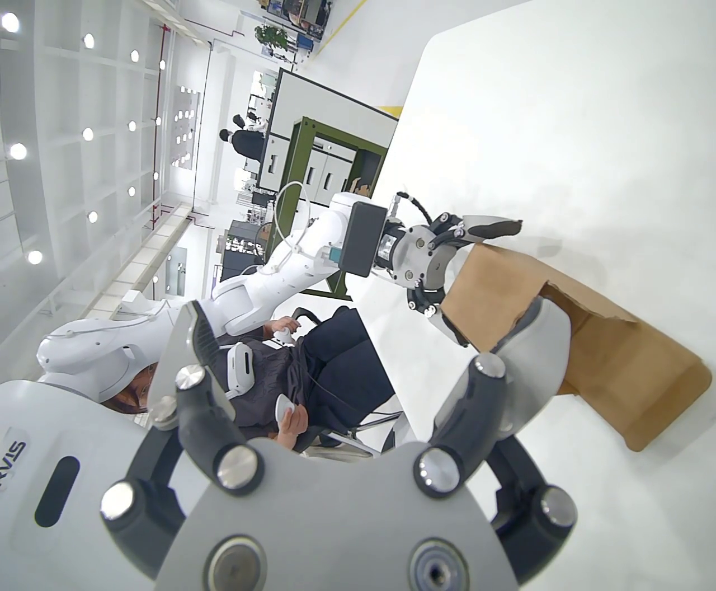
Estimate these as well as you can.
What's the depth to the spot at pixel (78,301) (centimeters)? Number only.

421.3

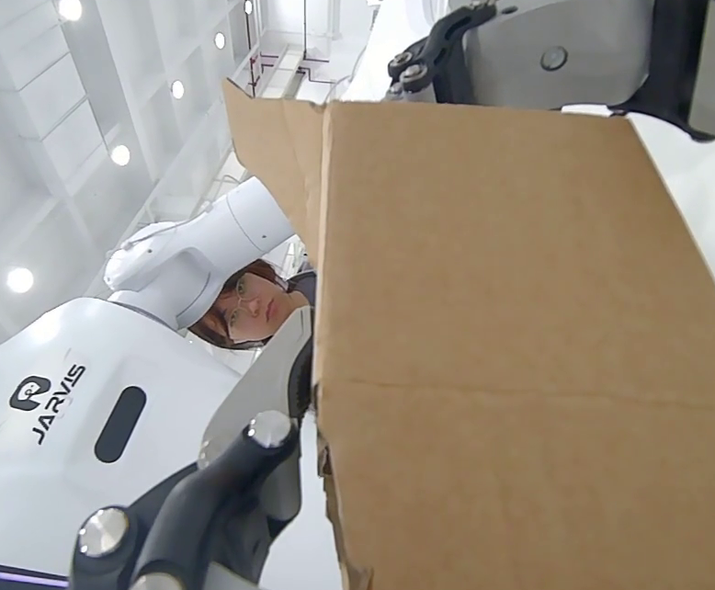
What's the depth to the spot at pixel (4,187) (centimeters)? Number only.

386.1

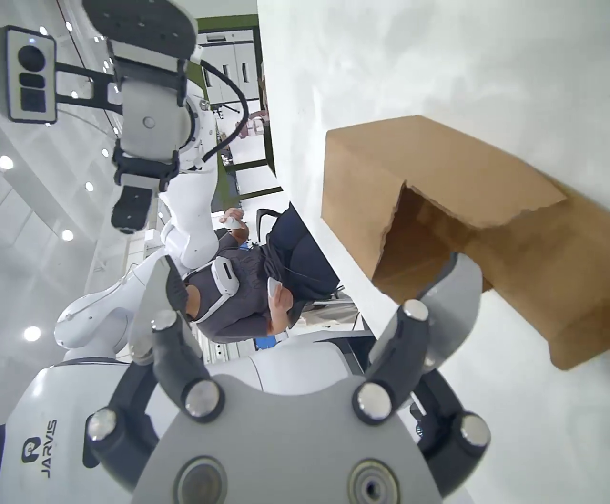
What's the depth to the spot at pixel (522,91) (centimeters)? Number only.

10.6

